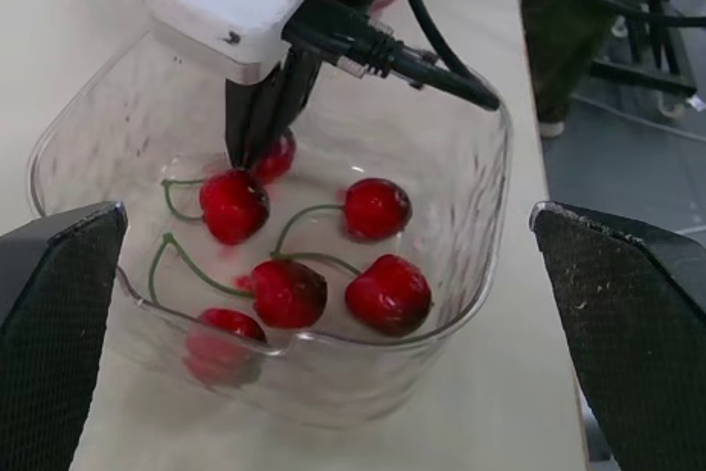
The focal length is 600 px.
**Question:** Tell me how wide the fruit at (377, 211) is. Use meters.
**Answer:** 0.029 metres

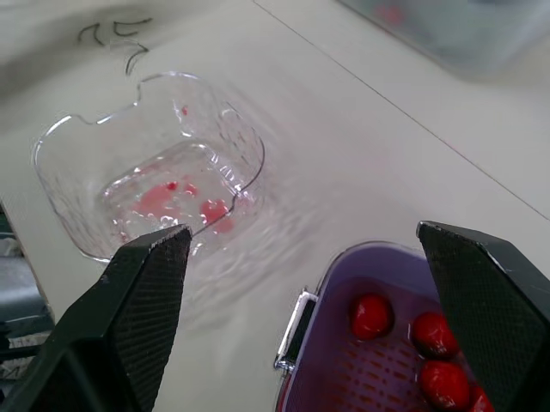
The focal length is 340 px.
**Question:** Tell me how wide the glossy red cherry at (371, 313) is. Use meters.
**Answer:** 0.030 metres

